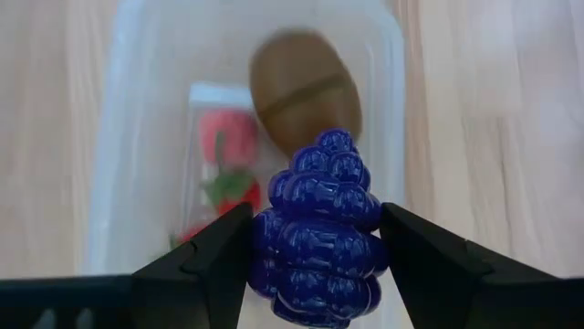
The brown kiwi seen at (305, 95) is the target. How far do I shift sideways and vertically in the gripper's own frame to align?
5 mm to the left, 40 mm up.
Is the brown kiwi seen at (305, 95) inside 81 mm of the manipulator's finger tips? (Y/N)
Y.
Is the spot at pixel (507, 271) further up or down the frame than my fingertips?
Down.
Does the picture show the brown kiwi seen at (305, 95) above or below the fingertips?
Above.
